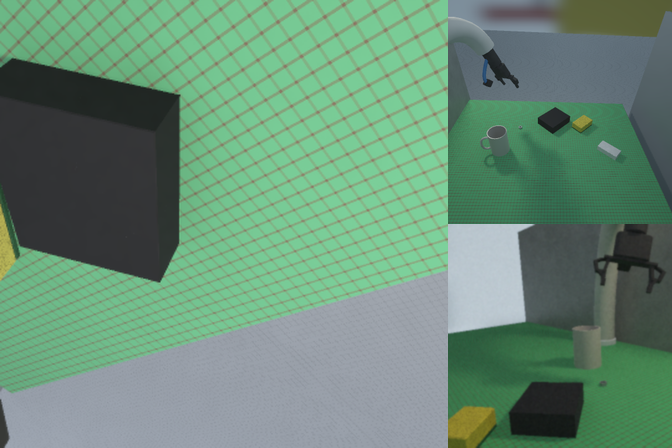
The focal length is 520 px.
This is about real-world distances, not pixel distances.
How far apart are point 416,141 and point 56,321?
41.2cm

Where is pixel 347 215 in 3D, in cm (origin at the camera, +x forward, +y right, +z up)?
(35.5, 8.5, 0.6)

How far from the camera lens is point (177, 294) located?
46.8 centimetres

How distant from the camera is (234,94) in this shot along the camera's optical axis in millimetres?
316

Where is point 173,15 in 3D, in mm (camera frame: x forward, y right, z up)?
(294, -28, 116)

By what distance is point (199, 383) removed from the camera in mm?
2302

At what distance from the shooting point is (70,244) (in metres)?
0.388

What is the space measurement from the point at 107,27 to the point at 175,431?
266.5 cm

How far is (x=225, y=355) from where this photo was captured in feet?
6.859

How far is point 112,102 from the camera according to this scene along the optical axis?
12.39 inches

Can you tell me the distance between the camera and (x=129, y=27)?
1.006ft

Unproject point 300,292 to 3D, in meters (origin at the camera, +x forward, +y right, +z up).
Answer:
(0.421, 0.062, -0.055)

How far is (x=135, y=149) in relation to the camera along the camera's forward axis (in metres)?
0.309

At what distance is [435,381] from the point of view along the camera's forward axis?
6.029 feet
